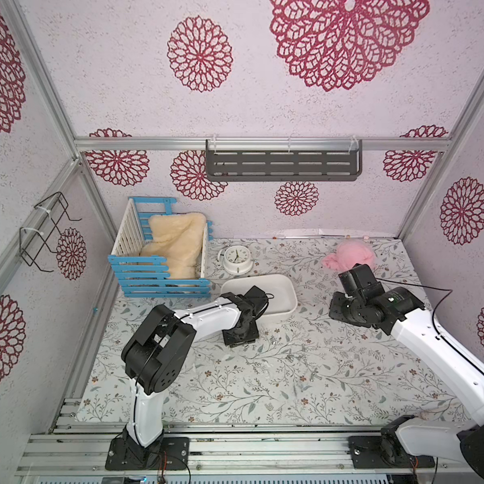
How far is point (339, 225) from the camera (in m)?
1.27
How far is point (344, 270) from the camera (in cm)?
63.1
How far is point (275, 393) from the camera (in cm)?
85.1
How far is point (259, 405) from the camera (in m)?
0.83
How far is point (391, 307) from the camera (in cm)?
53.5
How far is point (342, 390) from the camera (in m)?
0.86
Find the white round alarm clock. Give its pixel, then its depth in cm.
(236, 259), 111.6 cm
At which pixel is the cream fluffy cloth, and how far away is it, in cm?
(188, 230), 111.9 cm
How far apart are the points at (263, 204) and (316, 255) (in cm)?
29.0
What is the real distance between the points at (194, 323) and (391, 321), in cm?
35.4
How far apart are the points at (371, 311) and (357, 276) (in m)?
0.08
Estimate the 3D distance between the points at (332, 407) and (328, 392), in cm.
4.0
